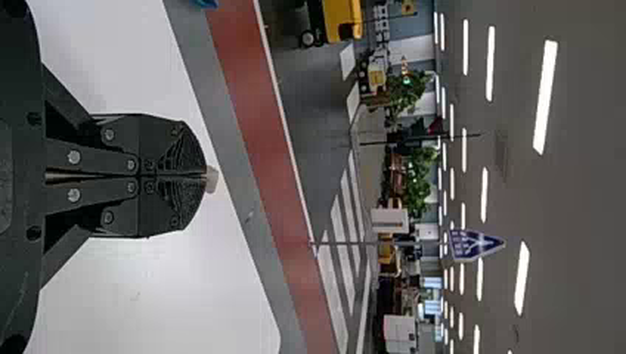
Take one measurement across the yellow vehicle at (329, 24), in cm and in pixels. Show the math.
True size: about 63.1 cm
Edge pixels: (310, 24), (362, 24)
Size in pixels = 362 - 310 = 52 px
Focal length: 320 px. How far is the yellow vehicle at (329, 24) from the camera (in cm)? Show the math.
Distance = focal length * true size / size in pixels = 320 * 63.1 / 52 = 388.3 cm
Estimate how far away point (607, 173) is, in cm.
259.4
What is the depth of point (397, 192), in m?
10.839
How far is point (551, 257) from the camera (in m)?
3.795
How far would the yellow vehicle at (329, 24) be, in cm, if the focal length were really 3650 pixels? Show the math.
Distance = focal length * true size / size in pixels = 3650 * 63.1 / 52 = 4429.1 cm
